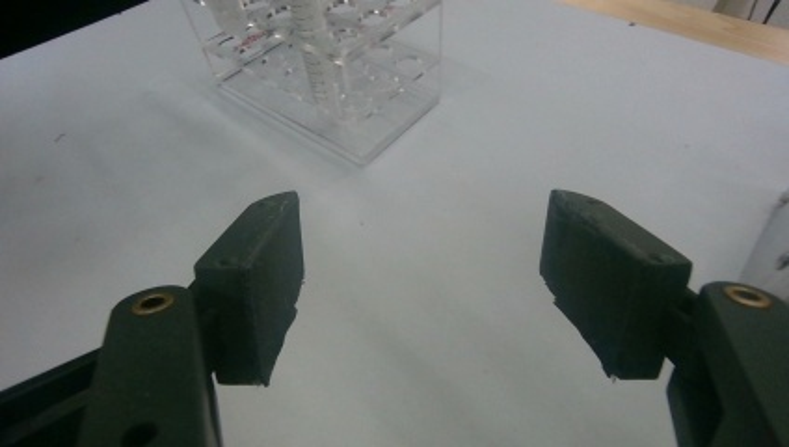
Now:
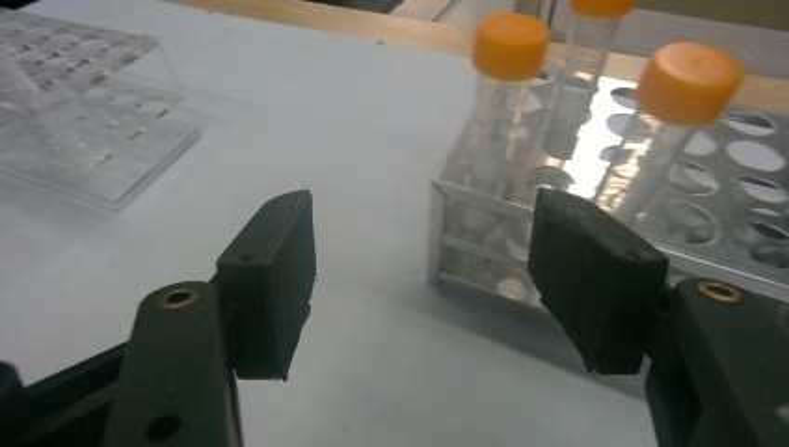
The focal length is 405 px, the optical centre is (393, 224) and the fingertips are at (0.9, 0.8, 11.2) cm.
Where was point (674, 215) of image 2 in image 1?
out of view
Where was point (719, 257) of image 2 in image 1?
out of view
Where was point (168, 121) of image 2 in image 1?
[419, 84]
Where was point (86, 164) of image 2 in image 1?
[342, 116]
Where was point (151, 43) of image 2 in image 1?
[435, 1]
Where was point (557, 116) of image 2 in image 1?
out of view
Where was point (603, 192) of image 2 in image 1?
out of view
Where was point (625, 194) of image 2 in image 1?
out of view
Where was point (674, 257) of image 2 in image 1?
out of view
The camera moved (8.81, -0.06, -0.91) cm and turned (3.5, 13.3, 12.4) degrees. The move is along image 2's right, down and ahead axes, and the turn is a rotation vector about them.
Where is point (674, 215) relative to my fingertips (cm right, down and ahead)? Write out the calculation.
Match in image 1: out of view, so can't triangulate
Estimated depth ≈ 13.7 cm
Right of the camera = (x − centre x) × depth / focal length = (674 − 393) × 13.7 / 405 = 9.5 cm
Down from the camera = (y − centre y) × depth / focal length = (215 − 224) × 13.7 / 405 = -0.3 cm
Offset = (right, down, depth) − fingertips = (9.5, -0.3, 13.7) − (0.9, 0.8, 11.2) = (8.6, -1.1, 2.5) cm
Between the fingers? no
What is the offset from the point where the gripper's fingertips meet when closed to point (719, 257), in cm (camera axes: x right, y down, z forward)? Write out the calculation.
Match in image 1: out of view, so can't triangulate
Estimated depth ≈ 12.6 cm
Right of the camera ≈ 10.3 cm
Down from the camera ≈ 1.0 cm
Offset = (right, down, depth) − fingertips = (10.3, 1.0, 12.6) − (0.9, 0.8, 11.2) = (9.4, 0.2, 1.4) cm
Between the fingers? no
